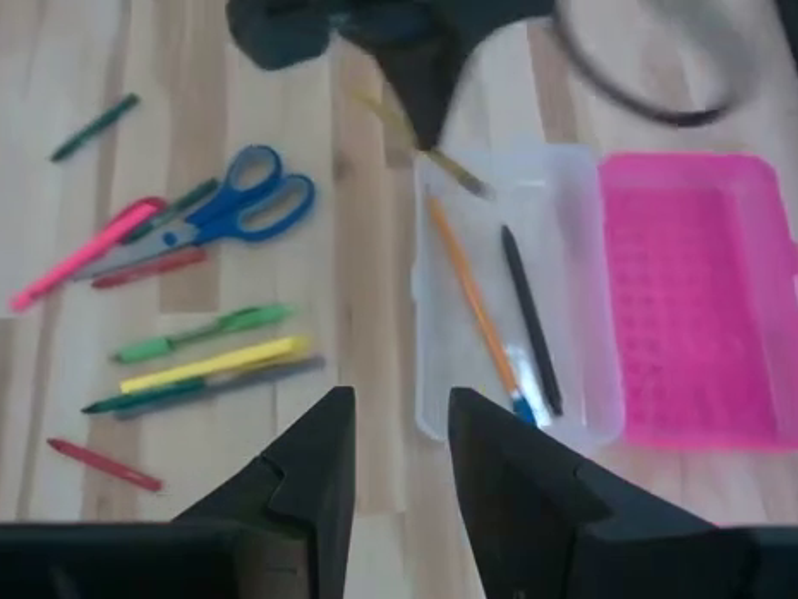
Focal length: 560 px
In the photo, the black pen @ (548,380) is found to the right of the gripper.
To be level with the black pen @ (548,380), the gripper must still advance 25.3 cm.
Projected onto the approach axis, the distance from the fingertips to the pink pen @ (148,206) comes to 33.6 cm.
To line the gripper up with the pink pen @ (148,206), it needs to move 16.7 cm to the left.
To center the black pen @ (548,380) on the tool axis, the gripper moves 12.8 cm to the right and 12.5 cm down.
